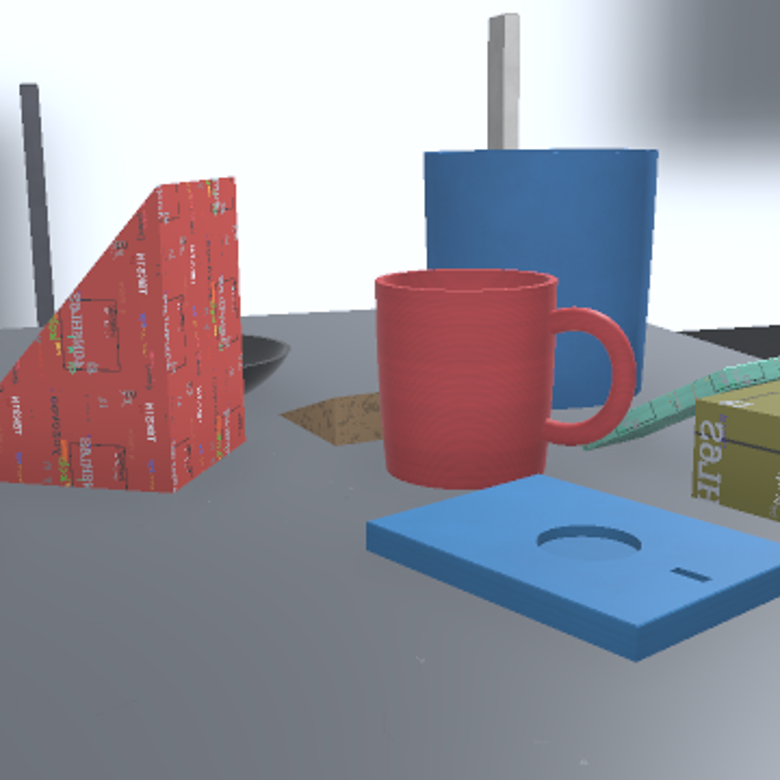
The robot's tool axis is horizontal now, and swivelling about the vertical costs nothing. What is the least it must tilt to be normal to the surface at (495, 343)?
around 1 degree
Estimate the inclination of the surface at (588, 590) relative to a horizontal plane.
around 0 degrees
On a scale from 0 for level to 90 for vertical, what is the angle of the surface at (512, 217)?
around 88 degrees
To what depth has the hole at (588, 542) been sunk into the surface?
around 0.004 m
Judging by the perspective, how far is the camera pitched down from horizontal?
around 12 degrees
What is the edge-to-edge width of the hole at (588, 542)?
around 0.035 m
